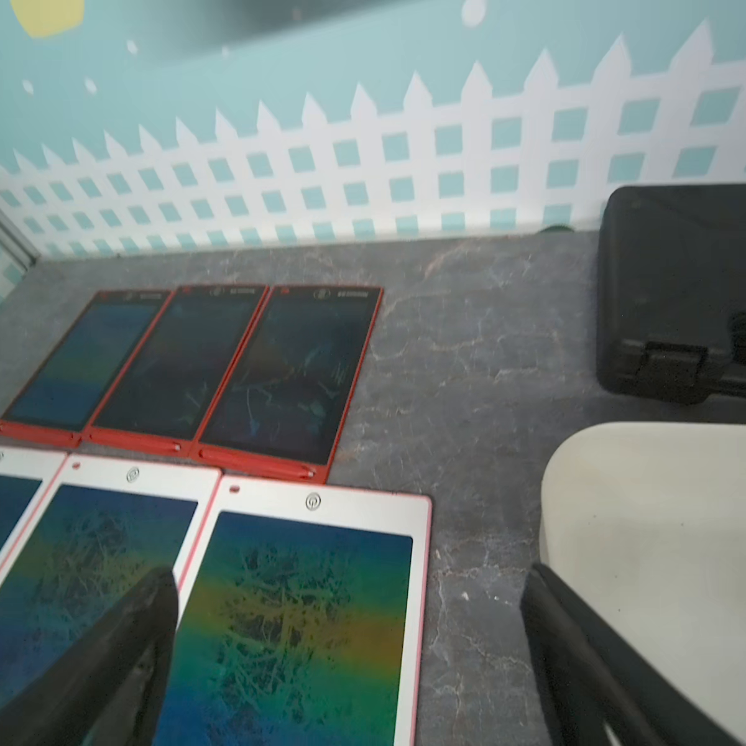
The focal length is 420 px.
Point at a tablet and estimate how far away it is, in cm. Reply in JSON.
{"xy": [151, 415], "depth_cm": 44.9}
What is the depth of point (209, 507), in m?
0.368
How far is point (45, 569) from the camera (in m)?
0.371
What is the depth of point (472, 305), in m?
0.434
